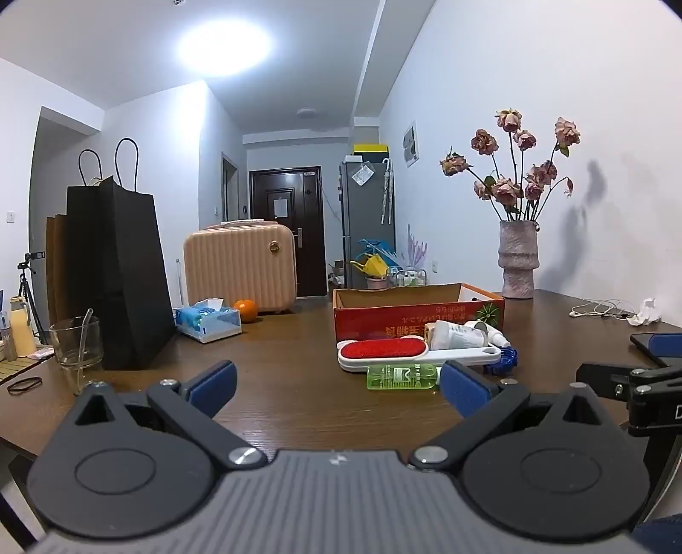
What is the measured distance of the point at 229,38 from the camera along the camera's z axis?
1.947 metres

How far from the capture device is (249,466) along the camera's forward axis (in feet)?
0.181

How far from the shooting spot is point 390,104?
298.9 cm

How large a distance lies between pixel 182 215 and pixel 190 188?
267mm

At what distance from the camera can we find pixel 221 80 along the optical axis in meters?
2.655

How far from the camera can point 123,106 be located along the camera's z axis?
2509 mm

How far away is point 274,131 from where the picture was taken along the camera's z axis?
444.7 centimetres

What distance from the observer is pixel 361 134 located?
3758 millimetres

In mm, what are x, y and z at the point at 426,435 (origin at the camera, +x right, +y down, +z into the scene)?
(84, 144, 274)

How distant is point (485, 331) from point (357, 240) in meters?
2.911

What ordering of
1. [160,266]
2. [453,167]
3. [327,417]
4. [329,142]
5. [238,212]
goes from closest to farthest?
[327,417]
[160,266]
[453,167]
[238,212]
[329,142]

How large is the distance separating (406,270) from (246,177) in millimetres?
3272

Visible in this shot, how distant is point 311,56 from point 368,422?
3.137 m

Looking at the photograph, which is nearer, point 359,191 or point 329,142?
point 359,191

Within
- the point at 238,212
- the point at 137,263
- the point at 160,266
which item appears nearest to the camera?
the point at 137,263

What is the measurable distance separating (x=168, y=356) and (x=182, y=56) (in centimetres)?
287.4

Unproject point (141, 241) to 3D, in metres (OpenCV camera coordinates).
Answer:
(-0.376, -0.082, 0.519)

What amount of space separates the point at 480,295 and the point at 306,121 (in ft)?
14.171

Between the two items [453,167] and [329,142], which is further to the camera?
[329,142]

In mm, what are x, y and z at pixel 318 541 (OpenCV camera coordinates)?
(-3, 39, 36)

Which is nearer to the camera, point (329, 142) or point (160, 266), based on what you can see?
point (160, 266)

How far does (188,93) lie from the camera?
101.18 inches

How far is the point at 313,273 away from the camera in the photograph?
5.061m
